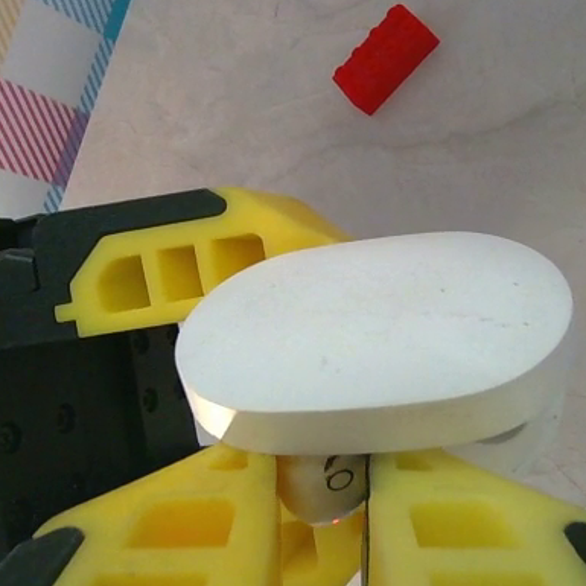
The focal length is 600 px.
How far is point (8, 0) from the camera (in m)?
0.583
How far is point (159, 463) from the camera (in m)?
0.155
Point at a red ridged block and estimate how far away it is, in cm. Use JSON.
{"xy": [402, 41], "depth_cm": 36.5}
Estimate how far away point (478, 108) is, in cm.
34.5
